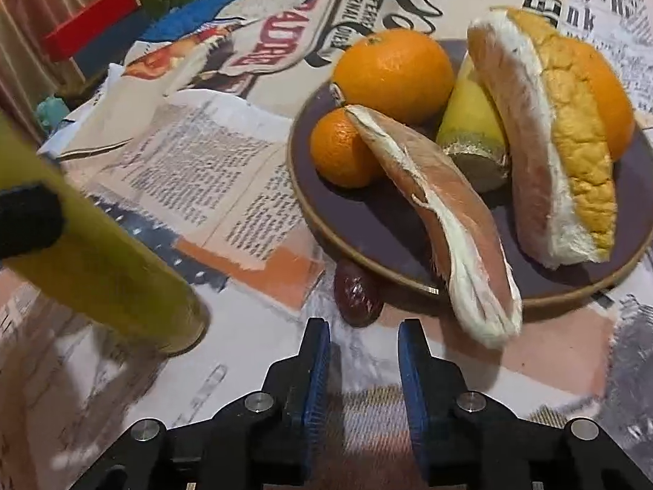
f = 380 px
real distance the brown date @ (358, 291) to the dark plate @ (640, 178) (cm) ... 15
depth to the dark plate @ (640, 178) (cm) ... 15
